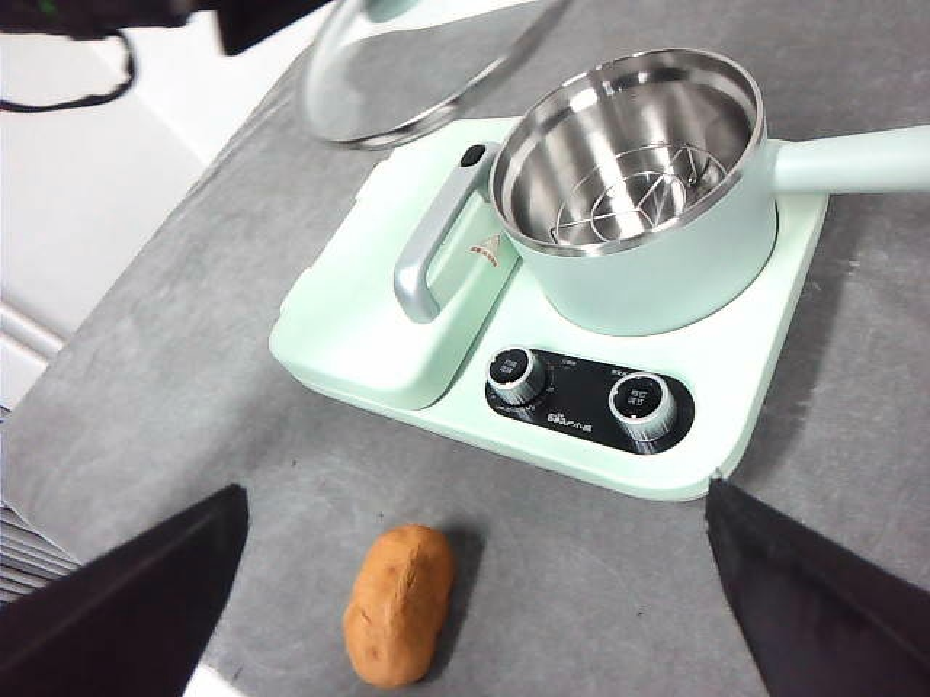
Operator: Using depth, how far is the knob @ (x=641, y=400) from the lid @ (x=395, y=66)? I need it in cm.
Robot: 66
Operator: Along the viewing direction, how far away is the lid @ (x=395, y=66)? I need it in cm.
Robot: 85
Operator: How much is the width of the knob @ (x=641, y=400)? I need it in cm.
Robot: 3
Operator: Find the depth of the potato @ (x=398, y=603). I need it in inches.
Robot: 15
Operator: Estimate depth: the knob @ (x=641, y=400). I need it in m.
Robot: 0.36
